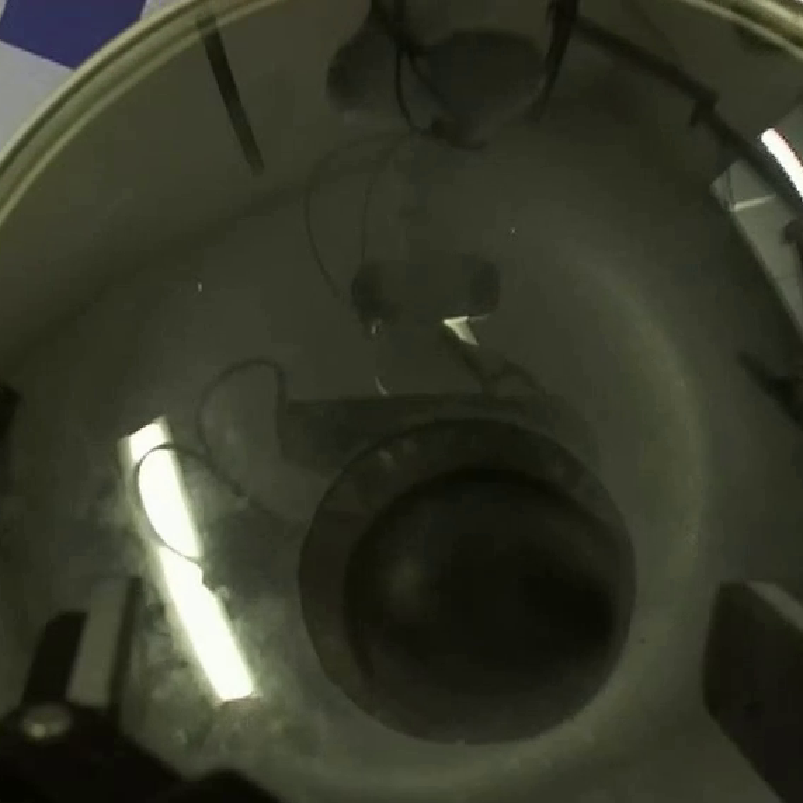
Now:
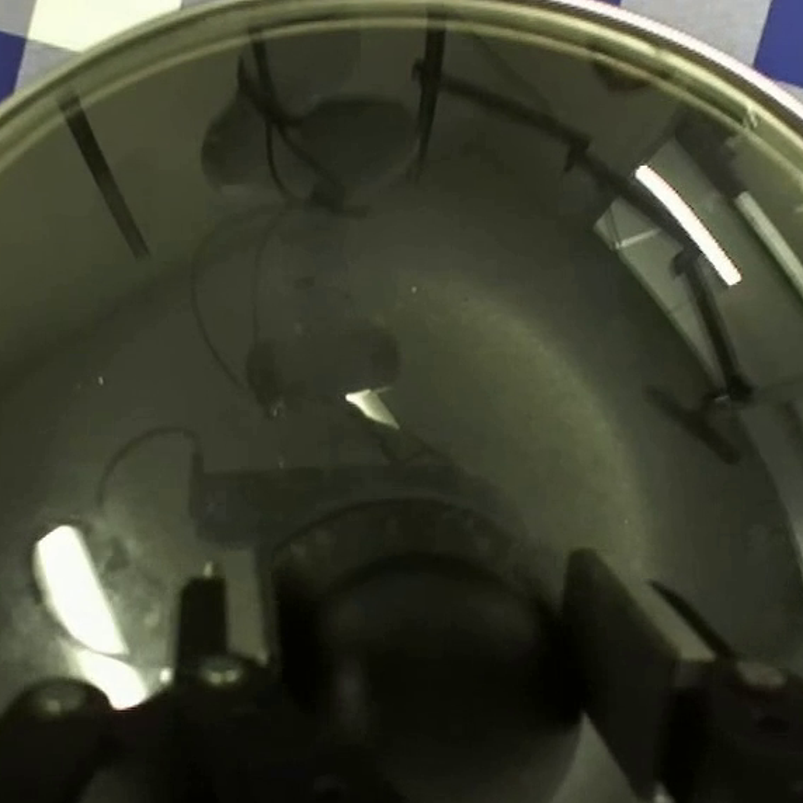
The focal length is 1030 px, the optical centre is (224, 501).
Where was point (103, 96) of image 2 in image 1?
[238, 16]
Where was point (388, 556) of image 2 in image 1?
[460, 469]
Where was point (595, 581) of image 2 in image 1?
moved
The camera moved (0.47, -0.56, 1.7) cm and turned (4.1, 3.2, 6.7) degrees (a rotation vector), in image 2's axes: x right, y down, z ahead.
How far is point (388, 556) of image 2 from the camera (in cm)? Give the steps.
Same point in image 1: (460, 469)
Lens distortion: small
Corrected for the turn = (460, 469) rotated by (-4.1, -3.2, -6.7) degrees = (399, 519)
Shift in y = 519 - 556 = -37 px
Pixels from centre = 519 - 501 = 18 px
Depth = (focal length * move down - pixels from centre * move ahead) / shift = (1030 * (-0.56) - 18 * 1.7) / (-37) = (-576.8 - 30.6) / (-37) = -607.4 / (-37) = 16.4 cm
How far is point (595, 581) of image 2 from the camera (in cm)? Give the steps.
Same point in image 1: it moved, so can't triangulate
Depth: about 15.9 cm
